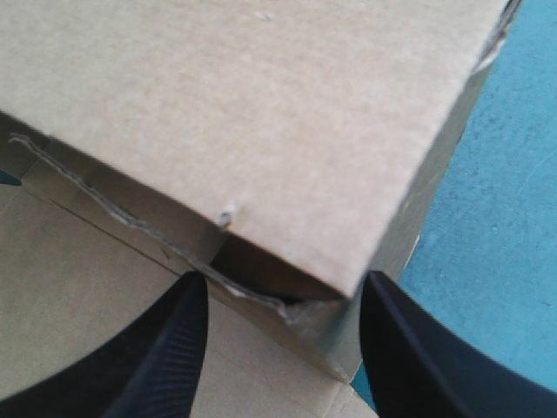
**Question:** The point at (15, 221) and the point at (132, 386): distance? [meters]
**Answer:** ~0.310 meters

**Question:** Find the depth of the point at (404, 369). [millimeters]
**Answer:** ~86 millimeters

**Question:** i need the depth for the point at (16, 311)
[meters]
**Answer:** ~0.299 meters

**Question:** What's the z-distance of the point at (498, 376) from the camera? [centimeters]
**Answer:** ~7.1 centimeters

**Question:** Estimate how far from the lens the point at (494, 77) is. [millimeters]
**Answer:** ~297 millimeters

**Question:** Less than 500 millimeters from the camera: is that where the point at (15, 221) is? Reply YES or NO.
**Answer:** YES

